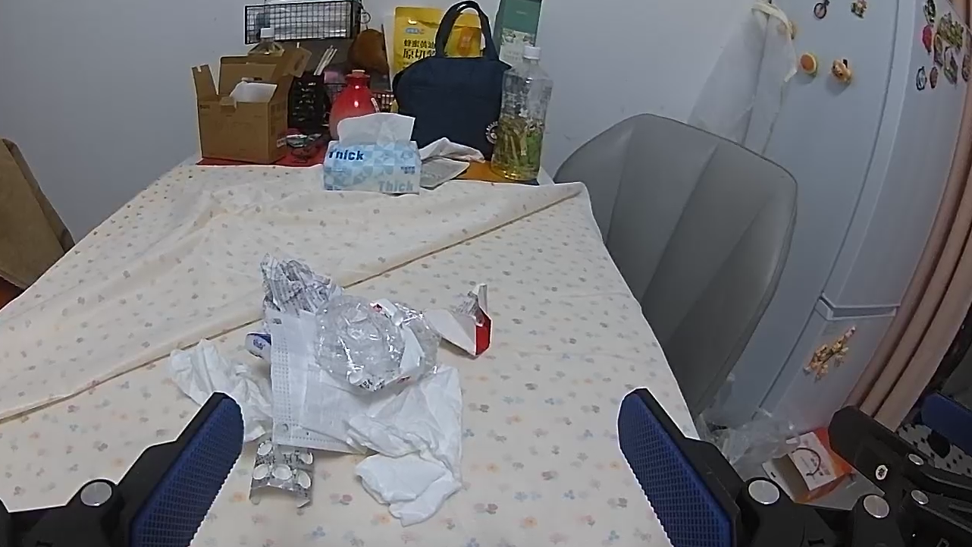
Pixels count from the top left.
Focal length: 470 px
(1) Suppose the arm on whichever side of the frame is closer handles the emptied pill blister. Is that the left-side arm?
Solution: yes
(2) After mirroring the image left-to-right, is the emptied pill blister on the left or right side?
Solution: right
